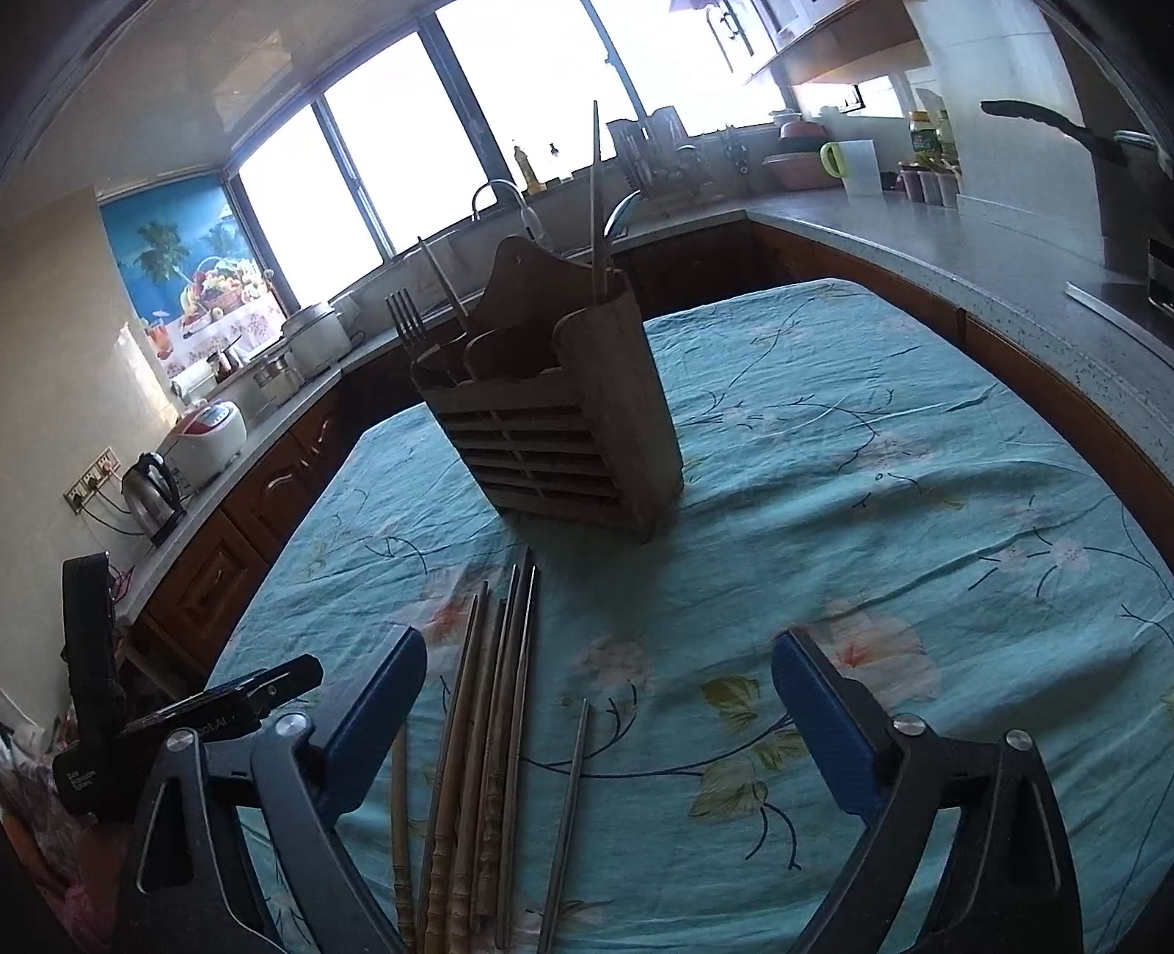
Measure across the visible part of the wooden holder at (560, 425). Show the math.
True size ~ 15.3 cm
Opposite edges: (481, 334), (682, 477)
Size in pixels = sqrt((682 - 481)**2 + (477 - 334)**2) = 247 px
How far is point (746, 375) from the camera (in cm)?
38.0
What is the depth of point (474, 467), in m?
0.327
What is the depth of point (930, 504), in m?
0.202
